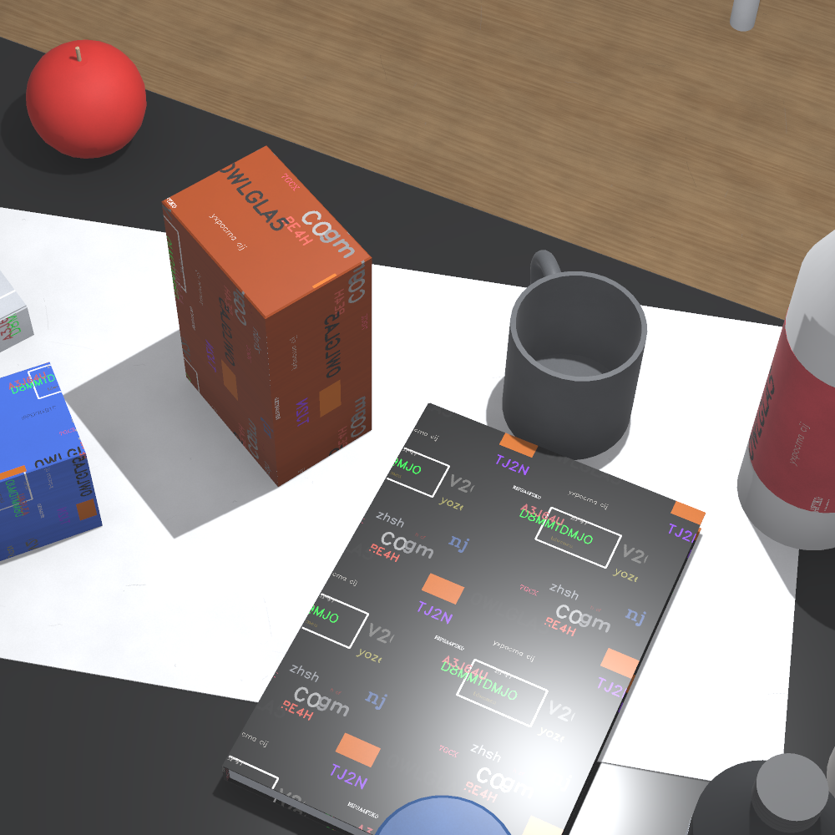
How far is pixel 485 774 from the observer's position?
3.099 ft

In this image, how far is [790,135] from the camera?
204.6cm

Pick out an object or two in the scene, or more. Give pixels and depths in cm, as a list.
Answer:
- book (468,637): 98.7 cm

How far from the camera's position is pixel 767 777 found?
787 mm

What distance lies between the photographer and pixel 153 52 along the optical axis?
2096 millimetres

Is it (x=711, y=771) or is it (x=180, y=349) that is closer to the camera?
(x=711, y=771)

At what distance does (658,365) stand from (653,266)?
2.778 ft

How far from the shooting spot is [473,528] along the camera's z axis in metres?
1.024

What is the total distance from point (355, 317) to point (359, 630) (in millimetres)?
163

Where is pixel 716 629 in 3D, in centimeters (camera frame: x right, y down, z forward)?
(16.0, 11.3, 101.3)

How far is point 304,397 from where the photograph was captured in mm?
1004

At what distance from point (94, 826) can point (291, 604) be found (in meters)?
0.157

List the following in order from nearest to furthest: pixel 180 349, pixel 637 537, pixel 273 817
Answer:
pixel 273 817 → pixel 637 537 → pixel 180 349

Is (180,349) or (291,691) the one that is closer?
(291,691)

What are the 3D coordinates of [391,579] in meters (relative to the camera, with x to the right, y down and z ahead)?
(-0.014, 0.086, 1.006)

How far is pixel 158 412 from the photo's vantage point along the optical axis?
1083mm

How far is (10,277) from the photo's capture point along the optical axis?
1.136 m

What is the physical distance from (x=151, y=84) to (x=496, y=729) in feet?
4.169
